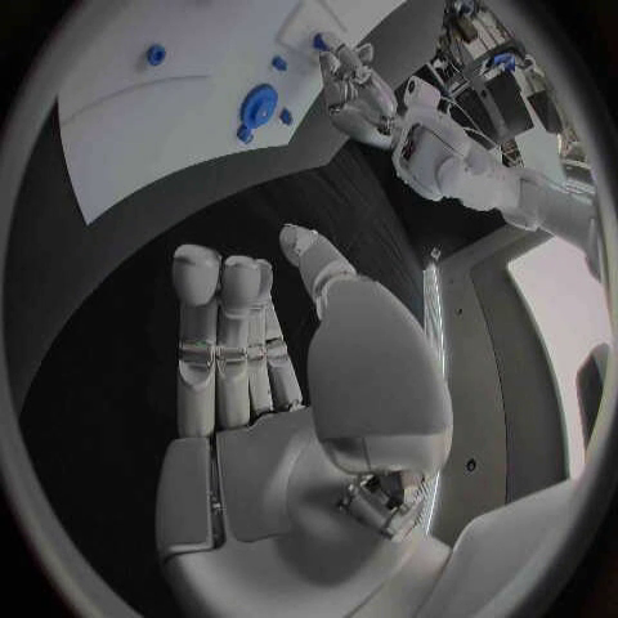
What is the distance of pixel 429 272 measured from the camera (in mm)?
2186

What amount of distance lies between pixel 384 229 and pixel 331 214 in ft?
2.901

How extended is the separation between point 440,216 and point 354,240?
5.901 ft

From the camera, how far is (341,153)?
1.523m

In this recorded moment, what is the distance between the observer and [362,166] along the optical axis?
1.831 meters

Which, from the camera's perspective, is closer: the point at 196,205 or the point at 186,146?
the point at 186,146

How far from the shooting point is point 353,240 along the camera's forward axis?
122.2 centimetres

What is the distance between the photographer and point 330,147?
1.735 ft

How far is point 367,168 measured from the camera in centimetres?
195.9

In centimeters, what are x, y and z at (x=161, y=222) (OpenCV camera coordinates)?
(-23.5, -11.3, 21.6)

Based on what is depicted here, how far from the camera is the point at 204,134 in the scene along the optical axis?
0.156 m

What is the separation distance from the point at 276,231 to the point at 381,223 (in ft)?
4.471

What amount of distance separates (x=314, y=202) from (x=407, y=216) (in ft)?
6.454

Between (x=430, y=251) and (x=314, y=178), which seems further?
(x=430, y=251)

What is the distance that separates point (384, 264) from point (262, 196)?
45.58 inches

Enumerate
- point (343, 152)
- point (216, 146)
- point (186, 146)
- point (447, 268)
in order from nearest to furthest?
point (186, 146) → point (216, 146) → point (343, 152) → point (447, 268)

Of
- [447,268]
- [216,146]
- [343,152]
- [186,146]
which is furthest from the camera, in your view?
[447,268]

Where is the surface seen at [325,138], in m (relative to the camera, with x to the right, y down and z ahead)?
(0.067, -0.421, 0.439)

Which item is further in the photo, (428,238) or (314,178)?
(428,238)

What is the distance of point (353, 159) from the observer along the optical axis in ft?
5.610

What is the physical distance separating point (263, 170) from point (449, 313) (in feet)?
6.849

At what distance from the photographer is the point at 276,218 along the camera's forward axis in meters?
0.835

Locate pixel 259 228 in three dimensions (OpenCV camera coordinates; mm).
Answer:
(-208, -299, 769)
